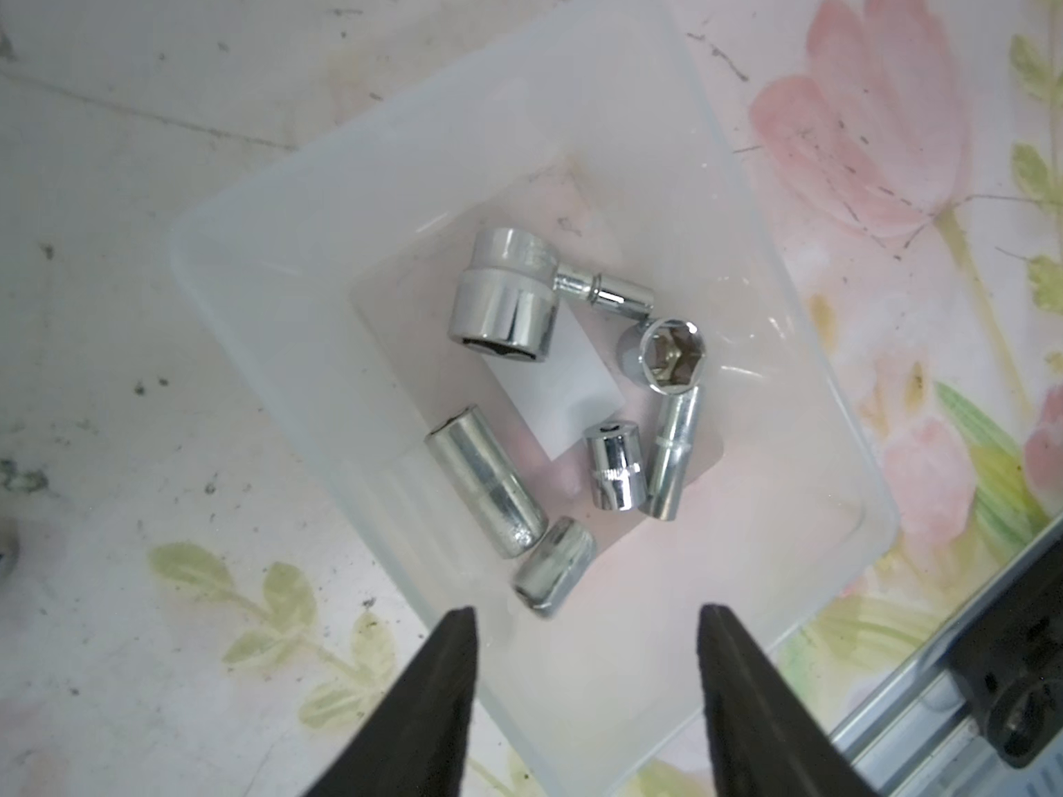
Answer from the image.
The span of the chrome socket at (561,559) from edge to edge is 0.7 inches.
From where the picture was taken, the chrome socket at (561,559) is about 6.1 inches away.
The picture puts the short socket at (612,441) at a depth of 6.3 inches.
